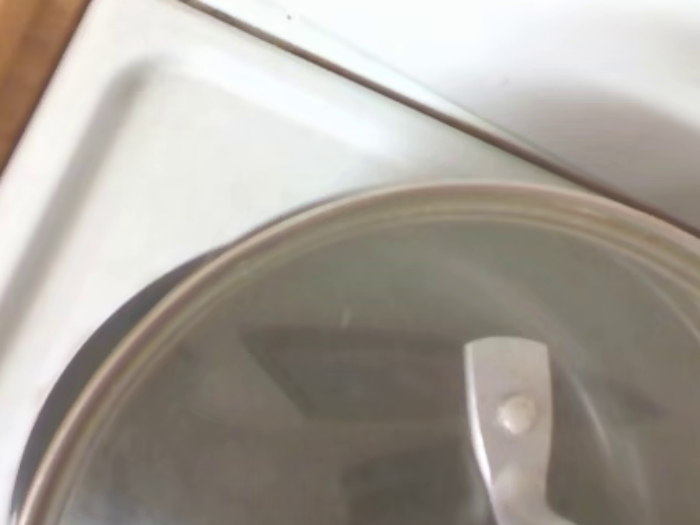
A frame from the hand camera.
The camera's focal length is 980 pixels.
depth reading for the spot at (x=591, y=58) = 244 mm
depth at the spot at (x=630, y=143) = 278 mm
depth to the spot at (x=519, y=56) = 257 mm
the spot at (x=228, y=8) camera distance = 291 mm
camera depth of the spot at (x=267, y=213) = 296 mm
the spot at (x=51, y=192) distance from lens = 285 mm
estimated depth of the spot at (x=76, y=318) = 286 mm
